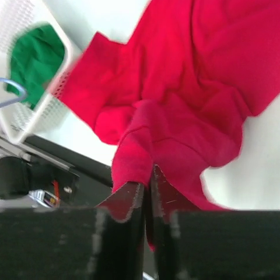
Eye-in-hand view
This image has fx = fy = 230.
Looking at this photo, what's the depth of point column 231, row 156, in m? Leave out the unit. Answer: 0.299
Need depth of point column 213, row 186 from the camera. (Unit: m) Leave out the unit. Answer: 0.355
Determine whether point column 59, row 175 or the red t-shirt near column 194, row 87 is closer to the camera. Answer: red t-shirt near column 194, row 87
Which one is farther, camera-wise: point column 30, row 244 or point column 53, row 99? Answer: point column 53, row 99
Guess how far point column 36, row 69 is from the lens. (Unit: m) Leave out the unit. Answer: 0.493
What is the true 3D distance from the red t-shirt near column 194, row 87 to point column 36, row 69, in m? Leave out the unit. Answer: 0.342
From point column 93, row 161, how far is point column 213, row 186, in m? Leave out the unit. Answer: 0.271
